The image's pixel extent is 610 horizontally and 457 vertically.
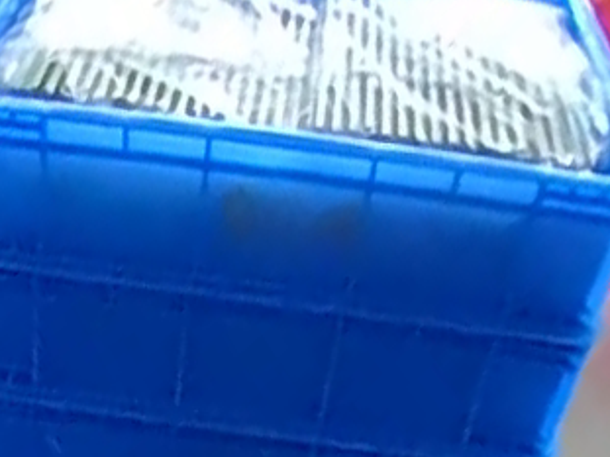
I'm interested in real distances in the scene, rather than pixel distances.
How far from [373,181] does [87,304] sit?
19.5 centimetres

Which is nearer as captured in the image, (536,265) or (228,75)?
(536,265)

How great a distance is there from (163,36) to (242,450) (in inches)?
11.43

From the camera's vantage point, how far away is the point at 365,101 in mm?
801

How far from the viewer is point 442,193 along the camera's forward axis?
71.8 centimetres

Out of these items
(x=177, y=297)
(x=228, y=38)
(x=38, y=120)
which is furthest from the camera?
(x=228, y=38)

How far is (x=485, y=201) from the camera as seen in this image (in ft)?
2.349

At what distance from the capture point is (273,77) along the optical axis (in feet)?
2.679

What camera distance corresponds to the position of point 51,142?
68.7 centimetres

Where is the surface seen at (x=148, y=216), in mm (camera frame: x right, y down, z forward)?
(-95, -7, 720)

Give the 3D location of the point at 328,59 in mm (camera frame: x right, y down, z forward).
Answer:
(16, -117, 840)

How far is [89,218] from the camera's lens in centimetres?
71.5

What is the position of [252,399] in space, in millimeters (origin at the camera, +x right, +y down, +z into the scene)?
(-35, 114, 790)

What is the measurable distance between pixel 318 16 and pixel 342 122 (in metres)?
0.161

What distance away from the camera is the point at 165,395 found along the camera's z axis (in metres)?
0.784

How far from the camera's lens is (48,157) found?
0.692 m

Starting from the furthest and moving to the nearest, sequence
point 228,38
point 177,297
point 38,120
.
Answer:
point 228,38, point 177,297, point 38,120

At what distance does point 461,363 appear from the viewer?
0.761m

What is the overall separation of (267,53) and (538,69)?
0.193 metres

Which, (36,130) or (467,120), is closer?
(36,130)

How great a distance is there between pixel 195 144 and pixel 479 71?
0.858 feet

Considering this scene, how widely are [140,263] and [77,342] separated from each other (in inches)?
2.84

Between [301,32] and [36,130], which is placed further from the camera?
[301,32]
